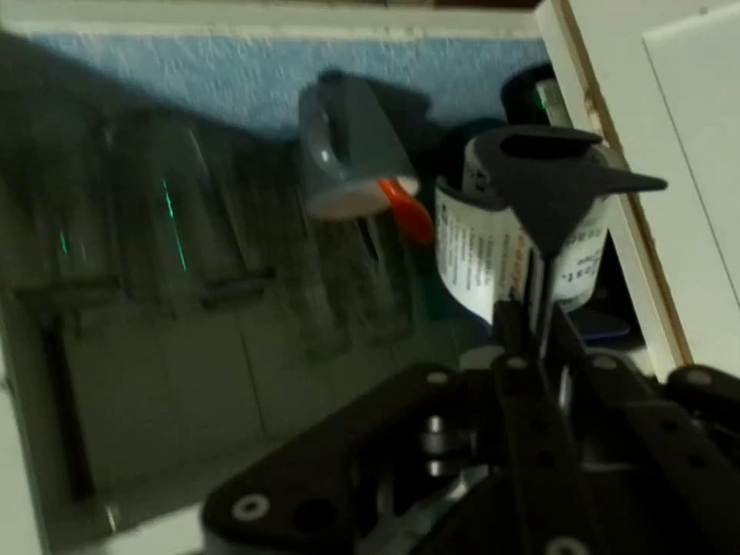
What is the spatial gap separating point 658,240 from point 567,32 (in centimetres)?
17.9

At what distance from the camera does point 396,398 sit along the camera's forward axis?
112 mm

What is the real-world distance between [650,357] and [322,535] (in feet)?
1.300

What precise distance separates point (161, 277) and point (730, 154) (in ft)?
1.410

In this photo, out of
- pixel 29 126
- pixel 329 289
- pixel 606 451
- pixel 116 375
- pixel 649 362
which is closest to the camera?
pixel 606 451

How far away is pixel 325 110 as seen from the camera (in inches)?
15.73

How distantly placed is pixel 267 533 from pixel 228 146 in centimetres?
41.3

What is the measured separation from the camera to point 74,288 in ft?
1.200

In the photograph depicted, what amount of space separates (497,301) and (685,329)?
29.6 centimetres

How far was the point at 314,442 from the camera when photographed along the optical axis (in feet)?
0.328

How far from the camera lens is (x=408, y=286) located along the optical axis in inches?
24.57

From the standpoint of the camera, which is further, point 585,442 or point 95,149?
point 95,149

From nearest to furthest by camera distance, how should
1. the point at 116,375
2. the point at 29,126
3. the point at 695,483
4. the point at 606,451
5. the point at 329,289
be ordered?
the point at 695,483, the point at 606,451, the point at 29,126, the point at 116,375, the point at 329,289

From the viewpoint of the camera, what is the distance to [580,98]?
0.439 meters

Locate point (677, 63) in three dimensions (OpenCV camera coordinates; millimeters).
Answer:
(238, -166, 418)

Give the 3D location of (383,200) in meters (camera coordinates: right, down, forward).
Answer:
(0.011, -0.059, 0.432)

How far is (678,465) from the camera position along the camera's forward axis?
8.3 cm

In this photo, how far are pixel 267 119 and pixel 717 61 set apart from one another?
344 millimetres

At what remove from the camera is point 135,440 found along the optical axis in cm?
50.0

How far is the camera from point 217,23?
1.060 feet

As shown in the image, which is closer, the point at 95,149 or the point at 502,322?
the point at 502,322

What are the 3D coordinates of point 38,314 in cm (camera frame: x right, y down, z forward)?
(-21.3, 2.4, 38.7)
